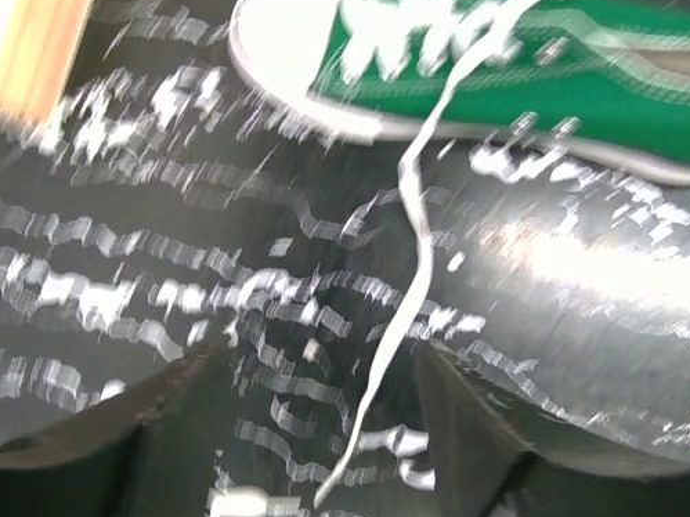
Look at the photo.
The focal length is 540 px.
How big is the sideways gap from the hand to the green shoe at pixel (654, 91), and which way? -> Right: 5.1 inches.
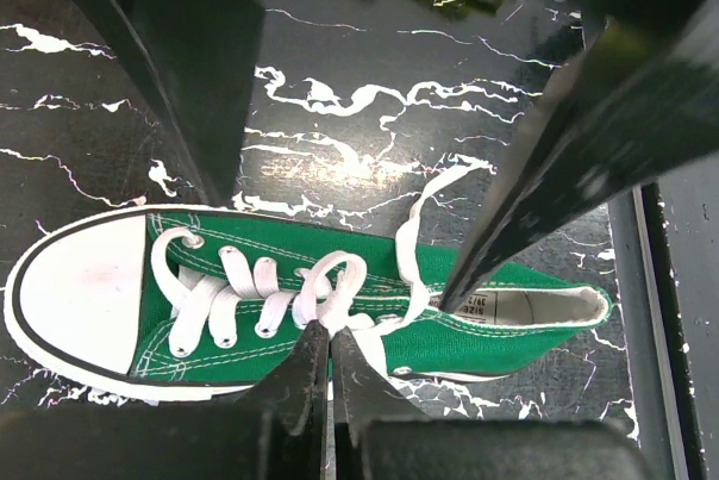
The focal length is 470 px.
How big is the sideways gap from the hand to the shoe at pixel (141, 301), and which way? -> Left: 3.2 inches.
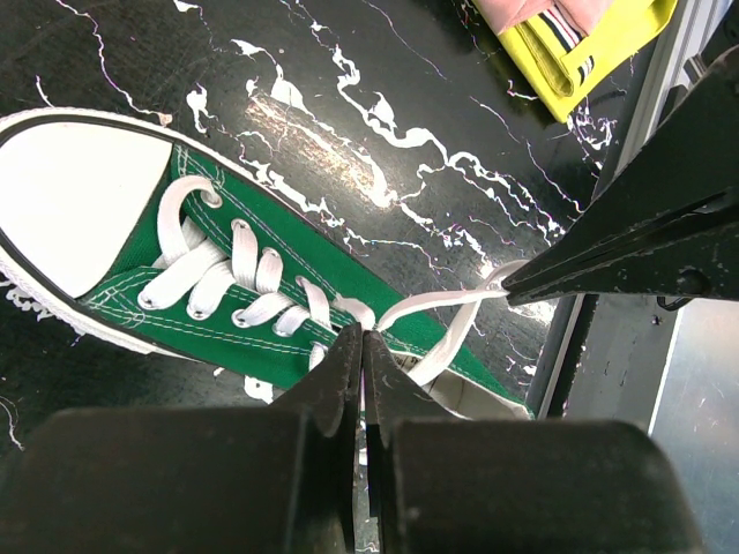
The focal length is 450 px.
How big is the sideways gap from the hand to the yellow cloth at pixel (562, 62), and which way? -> Right: 5.4 inches.
